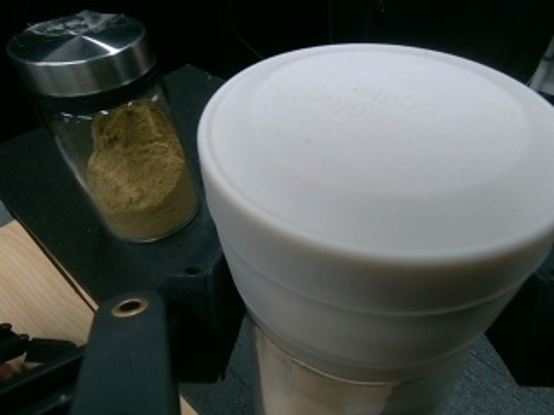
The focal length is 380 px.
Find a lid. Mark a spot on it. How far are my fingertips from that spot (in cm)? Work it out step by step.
Where the fingertips would meet: pixel (353, 229), depth ~ 11.2 cm
Lid: pixel (80, 54), depth ~ 14.9 cm
Forward = object depth - fingertip depth = 14.9 - 11.2 = 3.7 cm
Right of the fingertips ~ -10.6 cm
Down from the fingertips ~ -6.8 cm
Total distance = sqrt(forward**2 + right**2 + down**2) = sqrt(3.7**2 + (-10.6)**2 + (-6.8)**2) = 13.1 cm
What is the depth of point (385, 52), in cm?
7.9
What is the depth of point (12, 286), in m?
0.44
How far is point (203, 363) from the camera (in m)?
0.07
